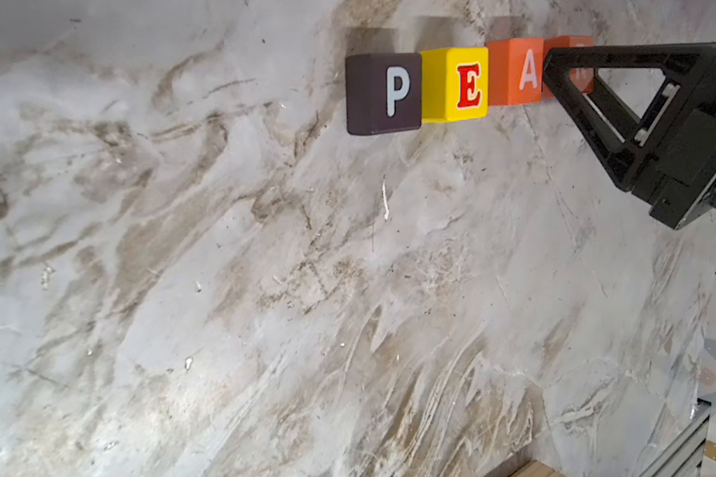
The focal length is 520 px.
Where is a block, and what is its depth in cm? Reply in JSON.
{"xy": [384, 77], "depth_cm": 20.5}
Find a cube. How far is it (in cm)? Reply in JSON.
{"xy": [514, 87], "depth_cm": 25.8}
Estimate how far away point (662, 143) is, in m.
0.231
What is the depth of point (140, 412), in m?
0.184
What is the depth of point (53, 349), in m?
0.163
